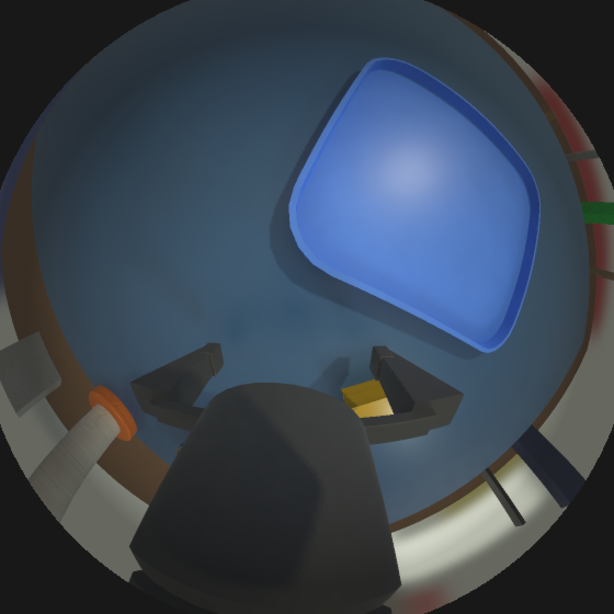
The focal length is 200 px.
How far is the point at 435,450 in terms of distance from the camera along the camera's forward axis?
0.669 ft

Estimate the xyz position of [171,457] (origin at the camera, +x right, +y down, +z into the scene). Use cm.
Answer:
(-20.0, 22.3, 19.6)

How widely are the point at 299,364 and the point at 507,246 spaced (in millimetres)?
244

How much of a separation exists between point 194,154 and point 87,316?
0.221 metres

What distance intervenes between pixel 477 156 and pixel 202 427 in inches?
10.88

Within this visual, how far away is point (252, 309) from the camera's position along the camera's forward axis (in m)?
0.146

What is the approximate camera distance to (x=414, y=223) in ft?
0.429

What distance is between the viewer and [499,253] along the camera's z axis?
13.6 centimetres

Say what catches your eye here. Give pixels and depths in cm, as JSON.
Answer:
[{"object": "tray", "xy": [420, 204], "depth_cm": 12.7}, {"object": "block", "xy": [367, 399], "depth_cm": 14.3}]

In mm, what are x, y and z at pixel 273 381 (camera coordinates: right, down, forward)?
(-28, 62, 161)

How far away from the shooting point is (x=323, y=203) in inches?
4.99

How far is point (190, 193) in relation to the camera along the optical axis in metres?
0.123

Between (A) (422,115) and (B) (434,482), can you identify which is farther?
(B) (434,482)

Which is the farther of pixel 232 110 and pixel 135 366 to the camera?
pixel 135 366

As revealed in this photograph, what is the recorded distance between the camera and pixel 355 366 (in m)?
0.160

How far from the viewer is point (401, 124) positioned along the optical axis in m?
0.109

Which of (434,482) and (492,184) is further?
(434,482)

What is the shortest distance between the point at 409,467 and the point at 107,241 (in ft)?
1.541
